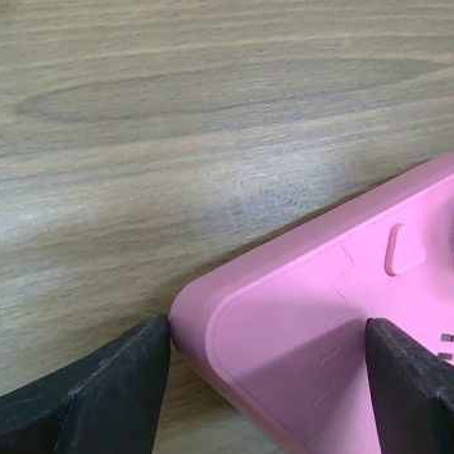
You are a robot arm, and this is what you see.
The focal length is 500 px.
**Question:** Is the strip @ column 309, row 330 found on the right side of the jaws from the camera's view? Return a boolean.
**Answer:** true

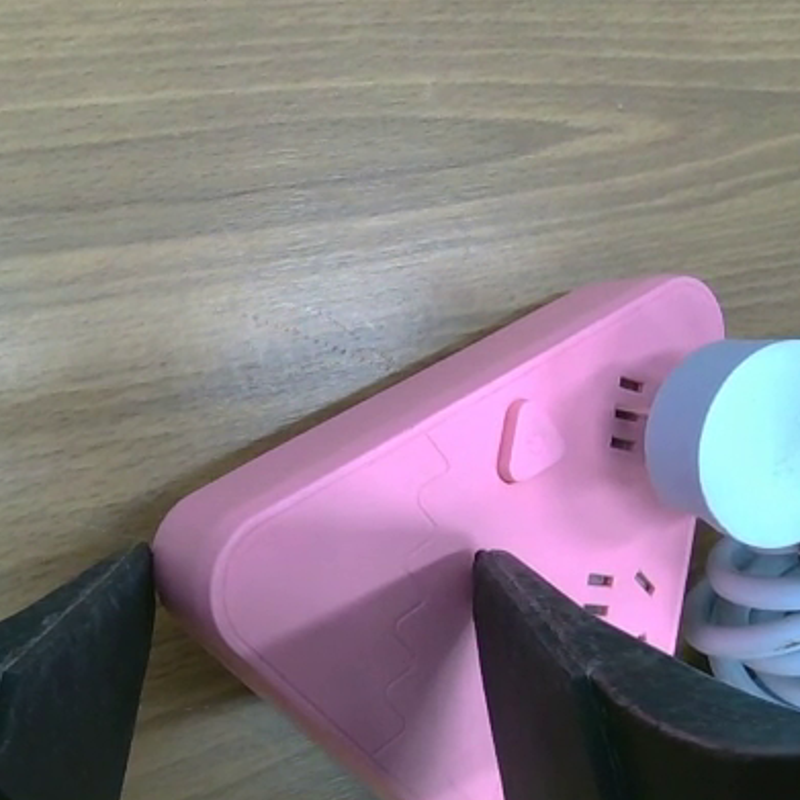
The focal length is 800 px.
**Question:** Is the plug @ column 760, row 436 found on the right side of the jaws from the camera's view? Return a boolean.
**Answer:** true

